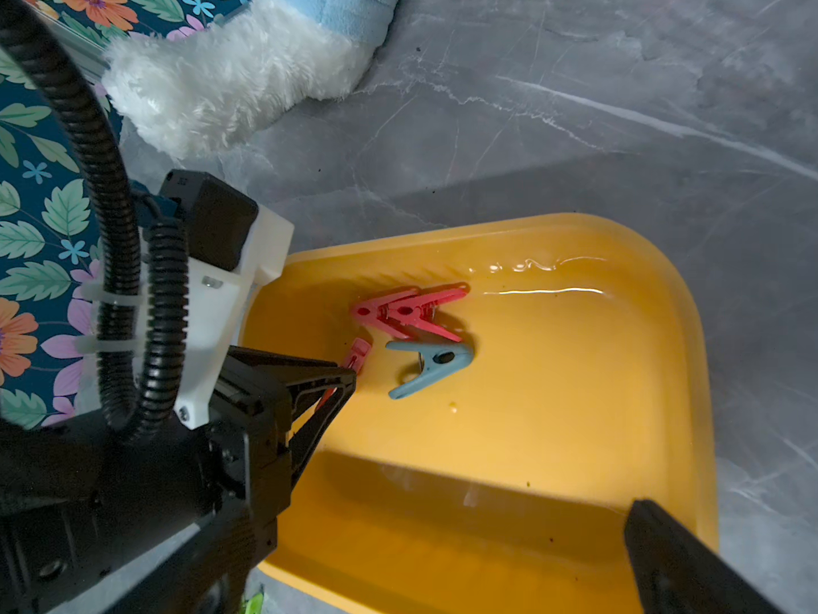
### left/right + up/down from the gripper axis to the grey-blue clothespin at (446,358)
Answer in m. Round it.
right by 0.01 m; down by 0.04 m

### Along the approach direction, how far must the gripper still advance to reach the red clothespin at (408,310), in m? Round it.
0.15 m

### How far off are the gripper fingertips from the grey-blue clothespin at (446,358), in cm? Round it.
14 cm

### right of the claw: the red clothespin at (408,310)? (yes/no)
no

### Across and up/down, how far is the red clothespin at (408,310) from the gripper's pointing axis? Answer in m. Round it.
left by 0.02 m; down by 0.02 m

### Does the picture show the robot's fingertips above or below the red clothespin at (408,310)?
below

